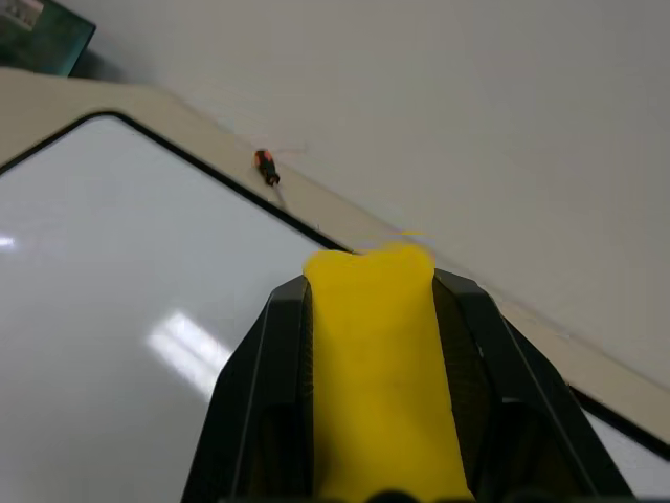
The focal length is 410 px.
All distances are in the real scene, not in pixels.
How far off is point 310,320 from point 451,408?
0.111 ft

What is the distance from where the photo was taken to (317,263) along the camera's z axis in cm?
10.2

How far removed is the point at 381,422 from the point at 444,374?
0.017 metres

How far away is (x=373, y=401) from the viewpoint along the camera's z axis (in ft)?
0.281

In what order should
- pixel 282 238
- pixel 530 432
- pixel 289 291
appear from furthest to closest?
pixel 282 238 → pixel 289 291 → pixel 530 432

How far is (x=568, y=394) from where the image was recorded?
0.210 ft

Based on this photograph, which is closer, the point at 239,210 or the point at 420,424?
the point at 420,424

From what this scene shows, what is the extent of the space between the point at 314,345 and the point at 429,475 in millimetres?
34

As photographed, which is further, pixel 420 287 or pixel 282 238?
pixel 282 238

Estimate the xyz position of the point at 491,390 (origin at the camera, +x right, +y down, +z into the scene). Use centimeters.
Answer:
(2.5, 2.1, 6.3)

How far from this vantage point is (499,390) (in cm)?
6.2

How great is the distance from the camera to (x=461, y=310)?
0.080 metres

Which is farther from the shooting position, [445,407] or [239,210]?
[239,210]

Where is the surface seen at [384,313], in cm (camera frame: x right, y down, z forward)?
(1.3, 1.5, 9.6)

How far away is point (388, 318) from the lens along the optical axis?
0.095 metres

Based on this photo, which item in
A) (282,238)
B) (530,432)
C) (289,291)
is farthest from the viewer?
(282,238)

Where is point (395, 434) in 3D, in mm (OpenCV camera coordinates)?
(13, 37, 82)

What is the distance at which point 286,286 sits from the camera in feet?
0.317

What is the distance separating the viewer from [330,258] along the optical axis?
10.3 cm

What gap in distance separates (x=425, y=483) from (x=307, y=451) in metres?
0.027

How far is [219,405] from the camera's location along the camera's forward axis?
0.064m
